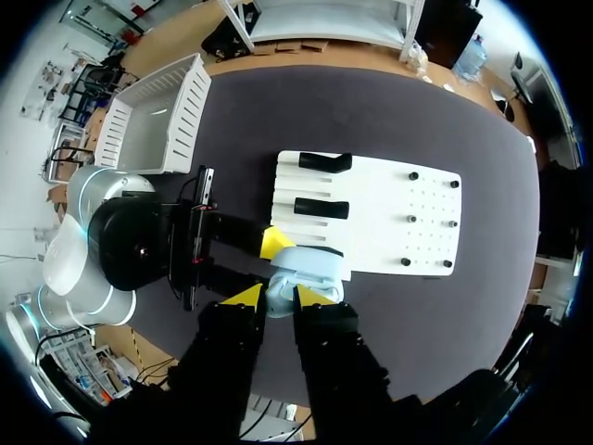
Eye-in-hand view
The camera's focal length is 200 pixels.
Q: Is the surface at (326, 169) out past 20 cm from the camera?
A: yep
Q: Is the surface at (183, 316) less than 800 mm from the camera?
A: yep
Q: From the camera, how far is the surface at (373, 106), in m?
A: 0.253
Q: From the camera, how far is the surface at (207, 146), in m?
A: 0.314
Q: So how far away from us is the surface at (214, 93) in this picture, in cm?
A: 31.6
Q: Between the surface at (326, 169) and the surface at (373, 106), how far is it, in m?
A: 0.143
